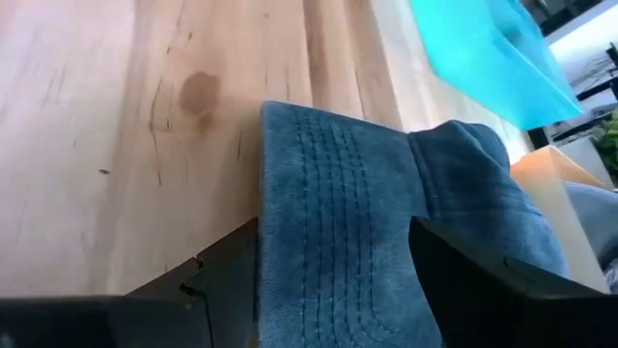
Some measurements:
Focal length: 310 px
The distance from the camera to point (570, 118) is 418mm.
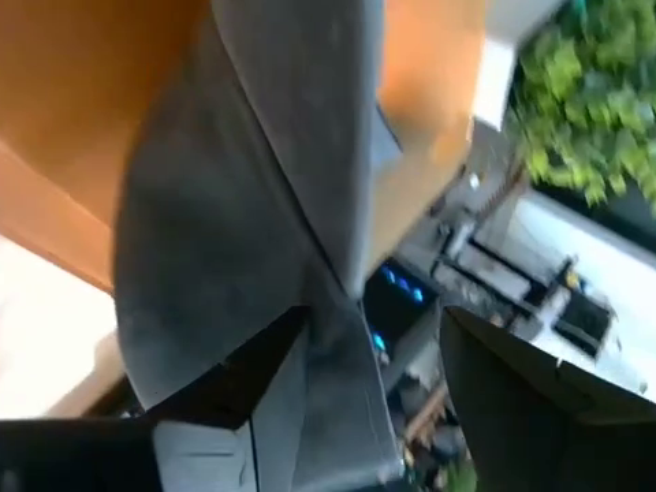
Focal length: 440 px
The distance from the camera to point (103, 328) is 224mm.
